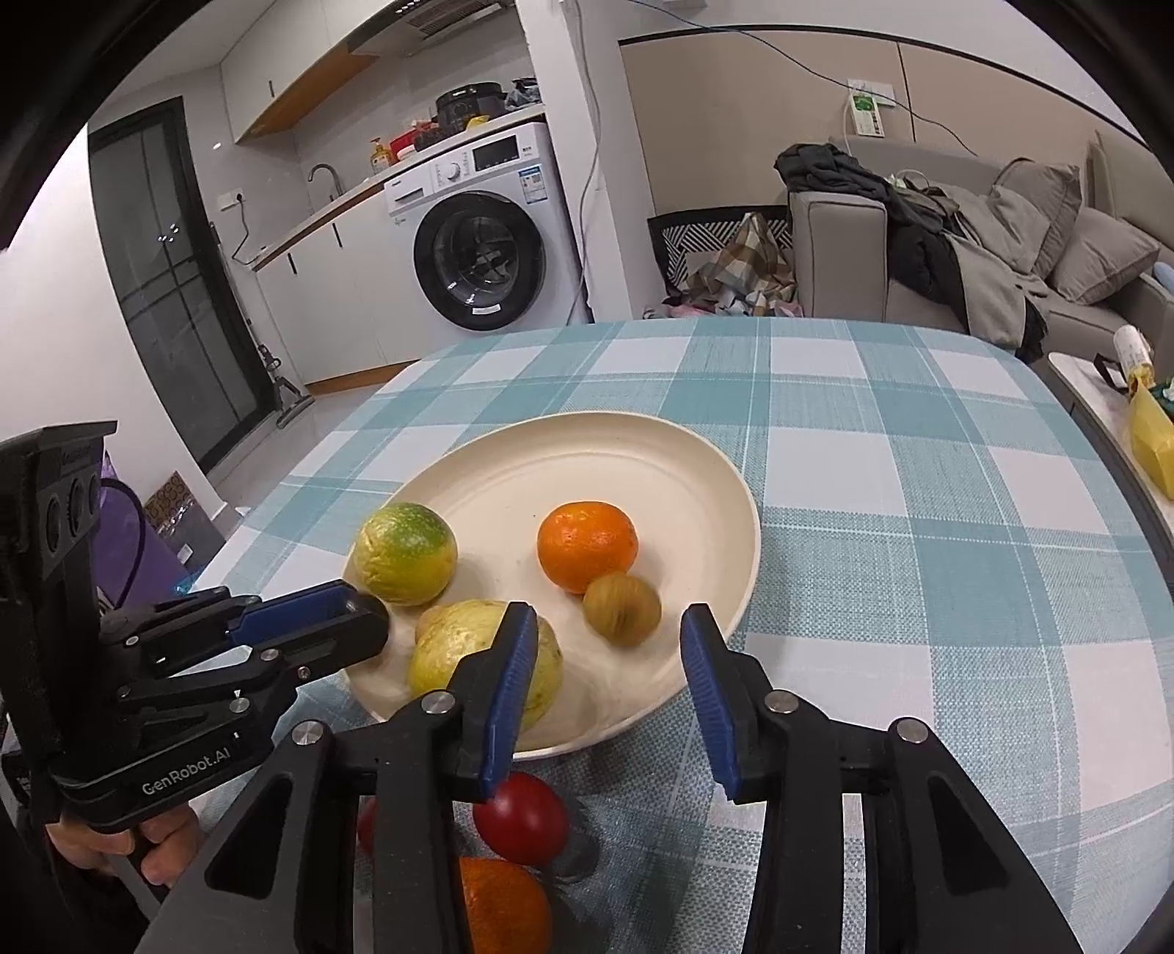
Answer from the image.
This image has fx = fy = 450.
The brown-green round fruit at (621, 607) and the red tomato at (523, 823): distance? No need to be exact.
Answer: Approximately 82 mm
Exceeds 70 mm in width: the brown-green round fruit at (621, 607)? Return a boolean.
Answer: False
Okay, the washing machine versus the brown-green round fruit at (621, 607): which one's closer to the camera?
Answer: The brown-green round fruit
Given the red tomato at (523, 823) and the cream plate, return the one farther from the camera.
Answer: The cream plate
